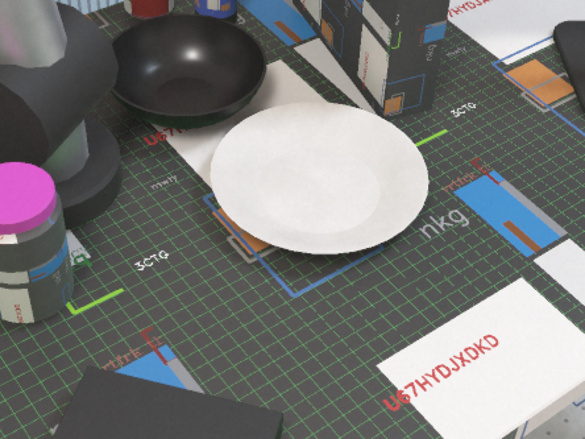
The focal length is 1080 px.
line length the spot at (420, 86) to the jar at pixel (19, 241) = 17.0in
excess range of the spot at (128, 17) relative to the jar at pixel (19, 241) = 14.2in
point-to-point distance the spot at (297, 69)–the spot at (568, 12) = 13.1in
greater camera distance (the spot at (568, 12), the spot at (377, 199)) = the spot at (568, 12)
the spot at (153, 385) depth estimate = 31.8in
distance camera to the spot at (297, 69) = 44.0in
